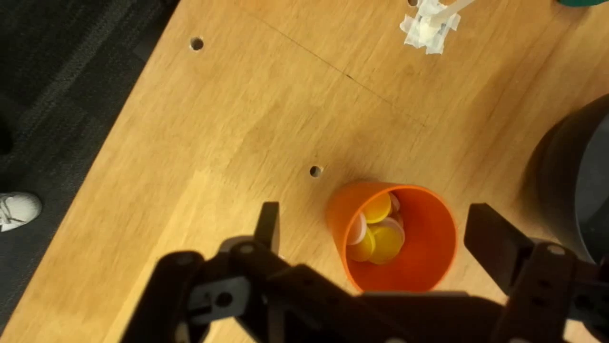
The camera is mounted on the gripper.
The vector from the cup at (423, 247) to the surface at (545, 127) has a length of 18.5 cm.
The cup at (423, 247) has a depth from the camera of 24.6 cm.
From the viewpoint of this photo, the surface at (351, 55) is 28.1 cm away.
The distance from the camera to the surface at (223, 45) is 26.3 cm.
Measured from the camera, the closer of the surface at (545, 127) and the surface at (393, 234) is the surface at (393, 234).
